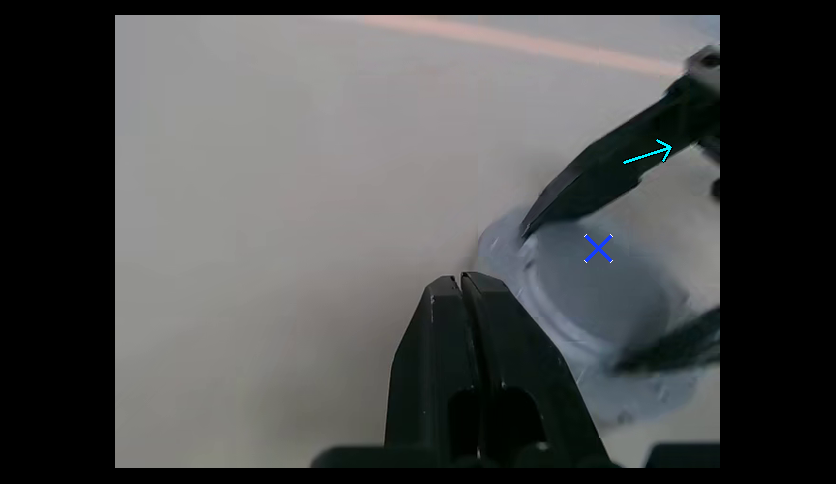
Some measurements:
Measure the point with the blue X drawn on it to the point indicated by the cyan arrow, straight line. 0.049 m
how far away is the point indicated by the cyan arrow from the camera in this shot 0.148 m
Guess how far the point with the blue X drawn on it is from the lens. 0.159 m
